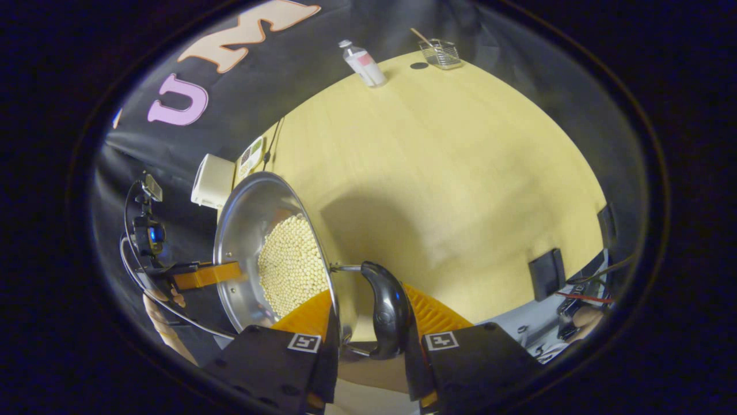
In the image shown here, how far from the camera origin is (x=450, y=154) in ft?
0.912

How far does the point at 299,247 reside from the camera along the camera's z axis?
20.9 centimetres

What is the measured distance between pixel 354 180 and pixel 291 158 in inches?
10.18

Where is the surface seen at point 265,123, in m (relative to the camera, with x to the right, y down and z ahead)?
(-0.424, -0.417, 0.593)

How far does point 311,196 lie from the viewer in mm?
401

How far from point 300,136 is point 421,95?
0.366 m

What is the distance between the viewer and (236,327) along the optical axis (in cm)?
17.6

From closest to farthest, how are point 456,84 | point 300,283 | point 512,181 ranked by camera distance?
point 300,283, point 512,181, point 456,84

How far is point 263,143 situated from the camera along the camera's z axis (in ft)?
1.983

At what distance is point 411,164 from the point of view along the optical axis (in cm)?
30.9

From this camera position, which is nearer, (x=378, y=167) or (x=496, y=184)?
(x=496, y=184)

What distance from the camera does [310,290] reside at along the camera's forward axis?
0.187 meters

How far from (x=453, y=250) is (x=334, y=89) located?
64.8cm

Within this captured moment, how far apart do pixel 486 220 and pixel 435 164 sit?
0.133 metres

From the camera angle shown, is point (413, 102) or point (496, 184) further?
point (413, 102)

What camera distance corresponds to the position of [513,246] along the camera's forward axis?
0.201 metres

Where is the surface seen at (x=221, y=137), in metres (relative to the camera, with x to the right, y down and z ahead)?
(-0.636, -0.367, 0.543)

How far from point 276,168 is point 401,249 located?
45.9 centimetres

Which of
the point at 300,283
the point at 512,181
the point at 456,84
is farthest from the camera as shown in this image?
the point at 456,84

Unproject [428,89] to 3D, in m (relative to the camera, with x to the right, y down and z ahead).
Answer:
(0.143, -0.332, 0.333)

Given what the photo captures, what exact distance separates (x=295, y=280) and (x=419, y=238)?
18.7cm

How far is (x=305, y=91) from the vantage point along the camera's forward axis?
51.4 centimetres
